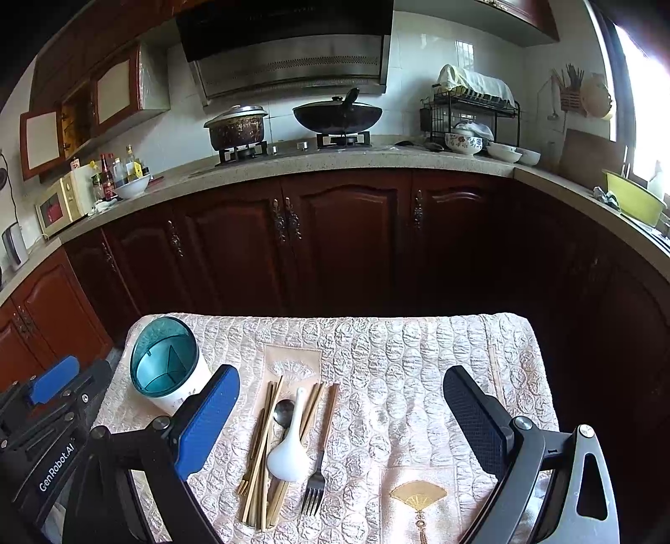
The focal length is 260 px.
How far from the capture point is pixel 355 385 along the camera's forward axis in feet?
1.25

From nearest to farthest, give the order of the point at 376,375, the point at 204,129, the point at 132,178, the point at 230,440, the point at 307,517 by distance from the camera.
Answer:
1. the point at 307,517
2. the point at 230,440
3. the point at 376,375
4. the point at 132,178
5. the point at 204,129

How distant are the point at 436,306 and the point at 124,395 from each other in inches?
41.99

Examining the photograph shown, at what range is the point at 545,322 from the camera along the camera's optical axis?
0.63m

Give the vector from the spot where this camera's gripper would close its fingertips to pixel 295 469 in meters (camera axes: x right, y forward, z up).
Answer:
(-0.055, 0.146, -0.184)

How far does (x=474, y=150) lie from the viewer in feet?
2.51

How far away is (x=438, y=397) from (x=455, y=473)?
0.12 metres

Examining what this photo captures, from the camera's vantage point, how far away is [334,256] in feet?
2.82

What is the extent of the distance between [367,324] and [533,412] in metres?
0.31

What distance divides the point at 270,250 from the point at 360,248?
0.30m

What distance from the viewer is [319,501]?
24.3 centimetres

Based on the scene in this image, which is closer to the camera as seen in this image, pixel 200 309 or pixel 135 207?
pixel 135 207

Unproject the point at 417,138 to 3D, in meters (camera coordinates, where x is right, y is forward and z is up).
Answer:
(0.400, 1.073, 0.800)

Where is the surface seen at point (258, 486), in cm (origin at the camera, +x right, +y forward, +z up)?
(-10.1, 25.4, -24.2)

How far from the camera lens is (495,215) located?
77.5 centimetres

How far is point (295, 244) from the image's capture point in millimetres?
825

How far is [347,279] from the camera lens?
91.6cm

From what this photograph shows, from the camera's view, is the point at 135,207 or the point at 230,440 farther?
the point at 135,207

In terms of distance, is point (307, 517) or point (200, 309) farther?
point (200, 309)

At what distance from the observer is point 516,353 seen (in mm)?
355

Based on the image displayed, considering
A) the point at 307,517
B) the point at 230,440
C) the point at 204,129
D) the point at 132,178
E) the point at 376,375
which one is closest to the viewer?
the point at 307,517

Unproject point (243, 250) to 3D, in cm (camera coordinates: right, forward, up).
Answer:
(-31.7, 82.5, 16.1)

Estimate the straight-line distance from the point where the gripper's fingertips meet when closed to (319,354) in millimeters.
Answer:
287

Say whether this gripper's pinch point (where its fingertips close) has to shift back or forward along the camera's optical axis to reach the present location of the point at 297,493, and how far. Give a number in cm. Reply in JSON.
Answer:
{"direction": "forward", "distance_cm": 12.4}

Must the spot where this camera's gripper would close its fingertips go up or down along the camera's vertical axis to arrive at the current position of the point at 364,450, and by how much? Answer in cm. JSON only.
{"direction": "down", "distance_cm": 16.7}

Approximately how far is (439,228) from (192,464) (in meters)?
0.89

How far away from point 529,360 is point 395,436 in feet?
0.84
